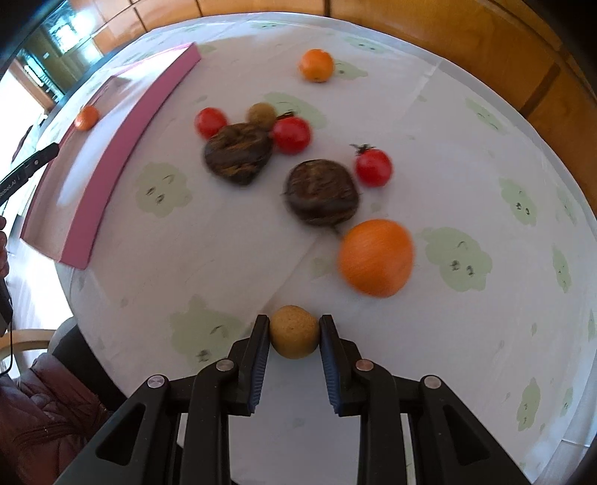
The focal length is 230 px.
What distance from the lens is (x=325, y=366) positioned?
0.091 metres

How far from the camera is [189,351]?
0.408ft

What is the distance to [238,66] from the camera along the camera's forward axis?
0.615ft

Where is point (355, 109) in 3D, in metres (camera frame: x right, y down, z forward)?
(0.053, -0.130, 0.161)

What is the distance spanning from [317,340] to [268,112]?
0.157m

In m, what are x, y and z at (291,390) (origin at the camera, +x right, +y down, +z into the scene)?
(-0.001, 0.075, 0.117)

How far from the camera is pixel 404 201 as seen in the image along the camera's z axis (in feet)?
0.459

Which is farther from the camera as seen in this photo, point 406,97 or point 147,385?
point 406,97

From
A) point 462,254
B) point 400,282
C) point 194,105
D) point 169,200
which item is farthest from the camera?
point 194,105

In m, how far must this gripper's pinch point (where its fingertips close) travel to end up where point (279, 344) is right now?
0.024

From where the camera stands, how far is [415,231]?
0.135 meters

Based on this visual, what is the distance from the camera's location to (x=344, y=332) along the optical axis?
0.123 metres

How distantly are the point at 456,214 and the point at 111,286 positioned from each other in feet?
0.880

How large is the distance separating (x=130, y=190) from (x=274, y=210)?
0.442ft

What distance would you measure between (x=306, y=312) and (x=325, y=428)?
0.247 feet

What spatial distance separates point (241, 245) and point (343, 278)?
2.54 inches

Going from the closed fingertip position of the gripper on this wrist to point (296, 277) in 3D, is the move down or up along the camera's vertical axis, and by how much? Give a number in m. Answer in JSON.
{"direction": "up", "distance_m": 0.027}

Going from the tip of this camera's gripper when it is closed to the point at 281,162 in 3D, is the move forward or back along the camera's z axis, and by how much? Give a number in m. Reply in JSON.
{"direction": "forward", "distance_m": 0.022}

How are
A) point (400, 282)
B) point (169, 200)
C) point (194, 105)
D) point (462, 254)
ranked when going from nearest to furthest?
point (400, 282) → point (462, 254) → point (169, 200) → point (194, 105)

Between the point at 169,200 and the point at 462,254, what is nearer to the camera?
the point at 462,254

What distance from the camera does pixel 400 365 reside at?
11.6 centimetres

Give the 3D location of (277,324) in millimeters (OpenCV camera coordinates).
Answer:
(-8, 31, 109)

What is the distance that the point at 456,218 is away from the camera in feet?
0.443

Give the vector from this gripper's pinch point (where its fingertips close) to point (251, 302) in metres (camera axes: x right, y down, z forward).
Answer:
(-0.026, -0.012, 0.001)

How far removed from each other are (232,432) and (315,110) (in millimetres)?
247

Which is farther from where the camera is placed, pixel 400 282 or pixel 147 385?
pixel 400 282

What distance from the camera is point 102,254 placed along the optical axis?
0.143 m
